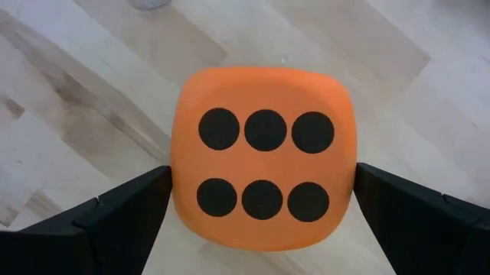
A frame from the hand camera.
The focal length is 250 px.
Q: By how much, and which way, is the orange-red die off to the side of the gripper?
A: left 3 mm
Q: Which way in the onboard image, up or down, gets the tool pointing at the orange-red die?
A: up
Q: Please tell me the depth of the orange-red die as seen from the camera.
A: 102 mm
